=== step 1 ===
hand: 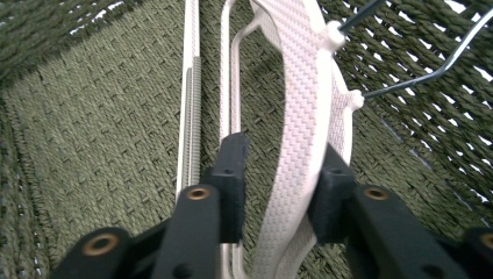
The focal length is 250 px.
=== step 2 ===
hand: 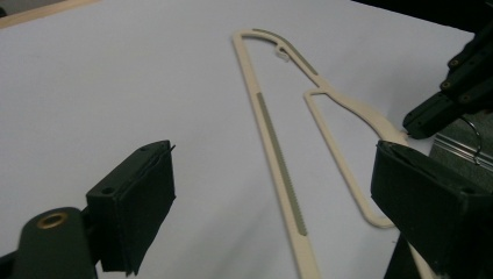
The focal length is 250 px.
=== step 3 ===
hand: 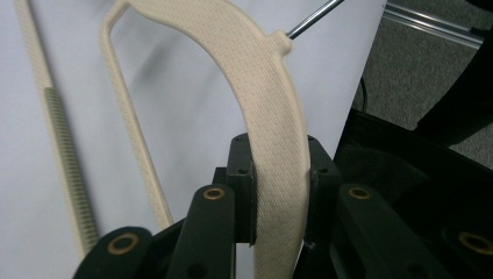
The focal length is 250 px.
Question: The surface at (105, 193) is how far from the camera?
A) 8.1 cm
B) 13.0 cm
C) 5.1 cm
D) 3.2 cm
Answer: B) 13.0 cm

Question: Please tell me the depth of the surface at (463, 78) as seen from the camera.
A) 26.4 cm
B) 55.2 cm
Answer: A) 26.4 cm

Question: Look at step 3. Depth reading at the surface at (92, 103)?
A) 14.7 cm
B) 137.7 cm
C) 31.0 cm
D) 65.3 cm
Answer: A) 14.7 cm

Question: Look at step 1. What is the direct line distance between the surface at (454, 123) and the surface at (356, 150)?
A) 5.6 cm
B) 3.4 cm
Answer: A) 5.6 cm

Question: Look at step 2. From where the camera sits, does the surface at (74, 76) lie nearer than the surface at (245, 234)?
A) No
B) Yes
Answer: A) No

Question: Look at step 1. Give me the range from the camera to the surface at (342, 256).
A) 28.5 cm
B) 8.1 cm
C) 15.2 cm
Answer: C) 15.2 cm

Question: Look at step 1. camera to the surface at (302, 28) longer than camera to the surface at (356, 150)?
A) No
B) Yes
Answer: A) No

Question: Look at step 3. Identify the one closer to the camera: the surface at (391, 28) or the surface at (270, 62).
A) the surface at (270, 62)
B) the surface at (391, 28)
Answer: A) the surface at (270, 62)

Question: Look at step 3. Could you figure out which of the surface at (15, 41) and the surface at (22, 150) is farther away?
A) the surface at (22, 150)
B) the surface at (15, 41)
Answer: B) the surface at (15, 41)

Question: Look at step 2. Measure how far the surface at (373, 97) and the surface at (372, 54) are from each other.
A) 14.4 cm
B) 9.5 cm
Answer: B) 9.5 cm

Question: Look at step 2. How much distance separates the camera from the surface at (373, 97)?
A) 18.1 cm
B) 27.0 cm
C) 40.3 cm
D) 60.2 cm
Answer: B) 27.0 cm

